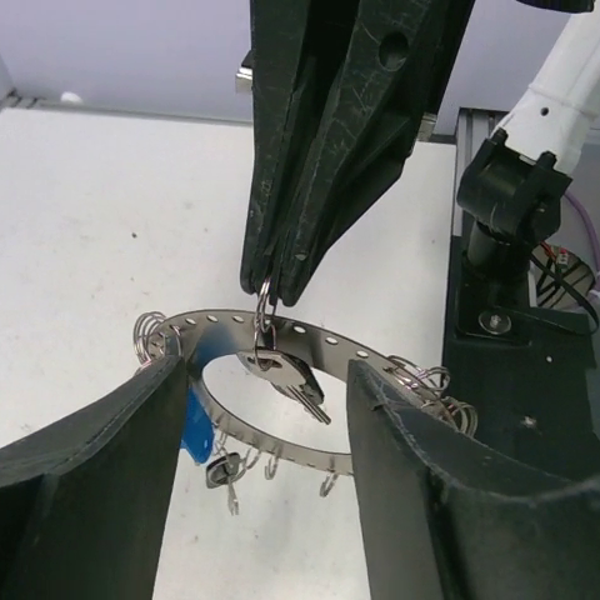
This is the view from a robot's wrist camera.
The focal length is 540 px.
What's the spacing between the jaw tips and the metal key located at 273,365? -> 40 millimeters
